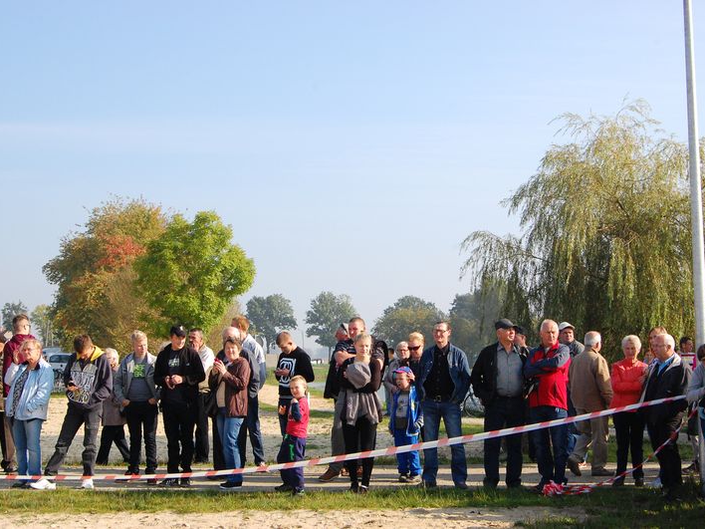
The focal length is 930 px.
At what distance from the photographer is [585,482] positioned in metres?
12.1

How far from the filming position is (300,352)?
41.8 feet

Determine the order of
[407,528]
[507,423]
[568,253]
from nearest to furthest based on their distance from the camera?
[407,528], [507,423], [568,253]

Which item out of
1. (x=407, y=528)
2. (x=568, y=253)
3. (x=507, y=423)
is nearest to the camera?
(x=407, y=528)

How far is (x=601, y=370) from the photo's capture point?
41.5ft

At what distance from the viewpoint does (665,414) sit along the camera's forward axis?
10762 millimetres

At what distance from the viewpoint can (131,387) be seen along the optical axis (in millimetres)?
12459

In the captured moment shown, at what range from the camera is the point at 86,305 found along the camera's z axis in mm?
60451

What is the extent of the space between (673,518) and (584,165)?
39.8 feet

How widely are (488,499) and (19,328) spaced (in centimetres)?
704

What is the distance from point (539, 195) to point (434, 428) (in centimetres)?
1030

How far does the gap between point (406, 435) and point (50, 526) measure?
4.49 meters

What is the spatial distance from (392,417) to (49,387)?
4.40 metres

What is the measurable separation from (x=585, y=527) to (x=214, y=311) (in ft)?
128

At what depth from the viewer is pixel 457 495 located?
10.6 meters

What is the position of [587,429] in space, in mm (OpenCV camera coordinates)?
(3493, 2462, 13803)

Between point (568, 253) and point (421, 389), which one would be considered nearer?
point (421, 389)

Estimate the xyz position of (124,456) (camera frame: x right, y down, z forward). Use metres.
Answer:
(-3.50, 2.96, 14.34)

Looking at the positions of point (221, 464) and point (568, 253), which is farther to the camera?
point (568, 253)

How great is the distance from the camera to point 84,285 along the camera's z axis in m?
61.9

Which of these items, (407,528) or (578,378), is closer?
(407,528)

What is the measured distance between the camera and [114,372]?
14.4 m

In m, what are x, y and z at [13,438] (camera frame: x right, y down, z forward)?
(-4.52, 2.33, 12.44)
